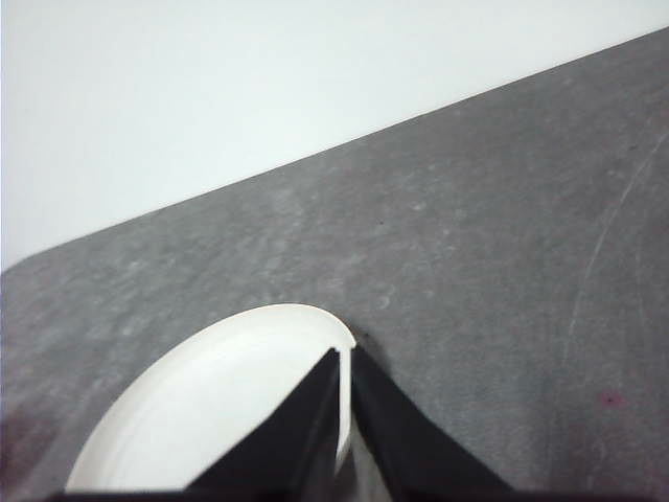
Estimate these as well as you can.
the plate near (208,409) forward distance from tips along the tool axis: 0.163 meters.
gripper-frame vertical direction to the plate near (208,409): Down.
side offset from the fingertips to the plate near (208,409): 0.094 meters to the left.
